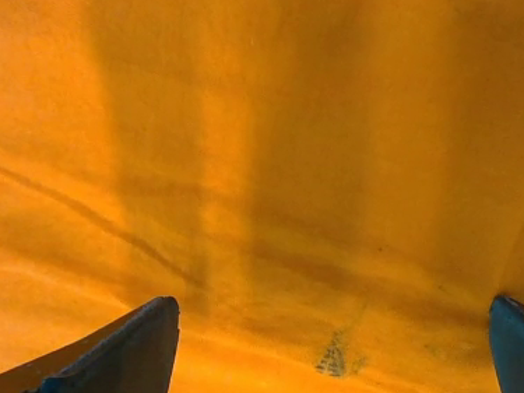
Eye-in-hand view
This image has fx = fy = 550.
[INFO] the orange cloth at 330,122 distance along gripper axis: 23 millimetres.
